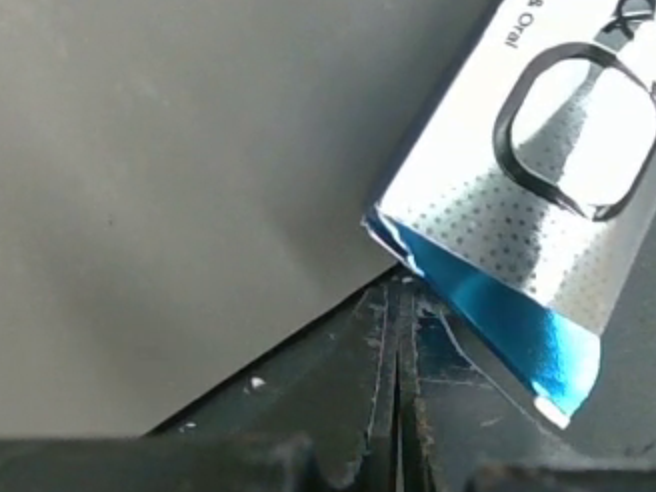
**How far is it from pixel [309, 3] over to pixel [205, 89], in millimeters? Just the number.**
27

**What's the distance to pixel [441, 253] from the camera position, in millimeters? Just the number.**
136

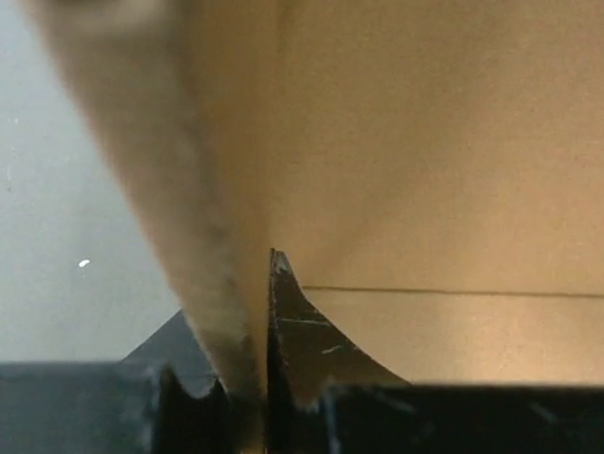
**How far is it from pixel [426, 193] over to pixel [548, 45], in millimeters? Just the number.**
52

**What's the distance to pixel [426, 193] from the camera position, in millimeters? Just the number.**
150

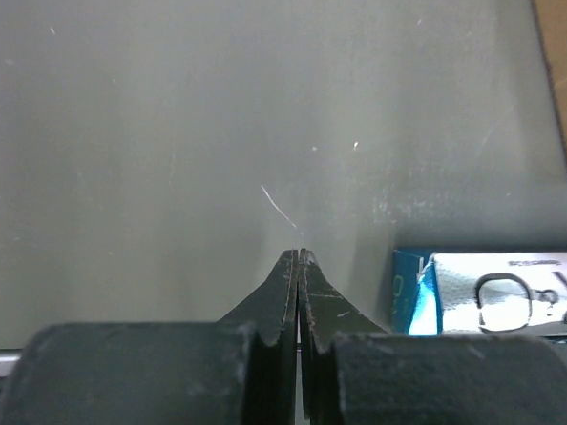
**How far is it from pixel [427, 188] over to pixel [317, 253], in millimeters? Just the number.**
67

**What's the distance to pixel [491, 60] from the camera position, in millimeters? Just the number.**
191

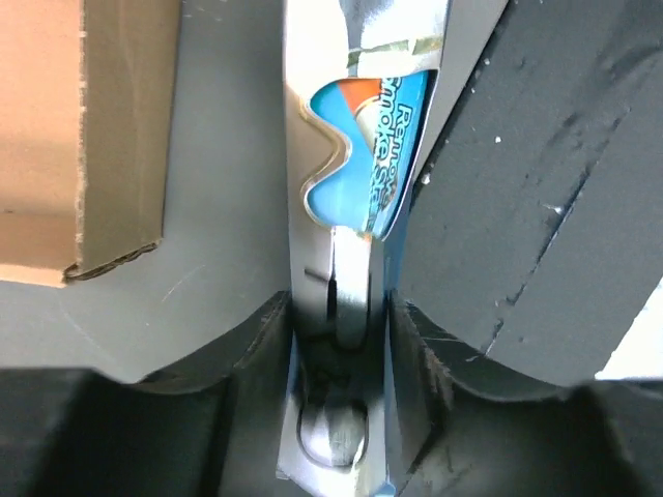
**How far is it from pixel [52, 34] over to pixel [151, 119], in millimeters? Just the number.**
56

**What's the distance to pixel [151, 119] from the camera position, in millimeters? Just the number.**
146

